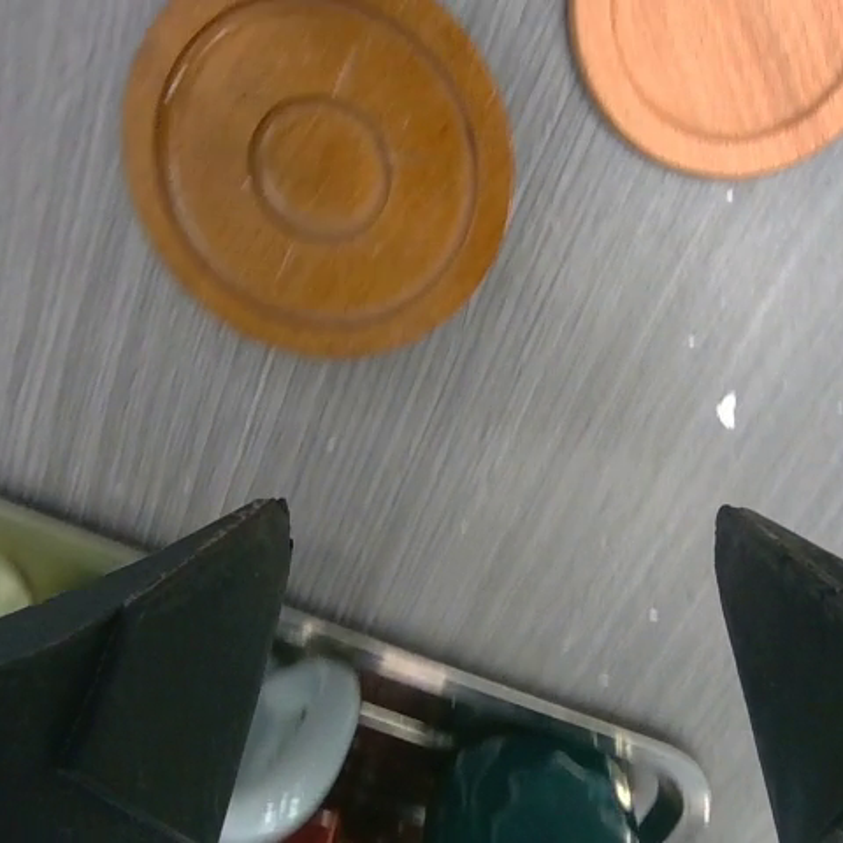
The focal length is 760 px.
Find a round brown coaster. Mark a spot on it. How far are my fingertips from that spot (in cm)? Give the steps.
Where the fingertips would meet: pixel (499, 517), depth ≈ 14.9 cm
Round brown coaster: pixel (318, 148), depth ≈ 21.3 cm
Ahead = object depth − fingertip depth = 21.3 − 14.9 = 6.4 cm
Right of the fingertips ≈ -5.2 cm
Down from the fingertips ≈ -9.6 cm
Distance = √(ahead² + right² + down²) = √(6.4² + (-5.2)² + (-9.6)²) = 12.7 cm
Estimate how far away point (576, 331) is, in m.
0.24
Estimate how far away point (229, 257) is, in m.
0.22
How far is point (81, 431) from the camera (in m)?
0.25
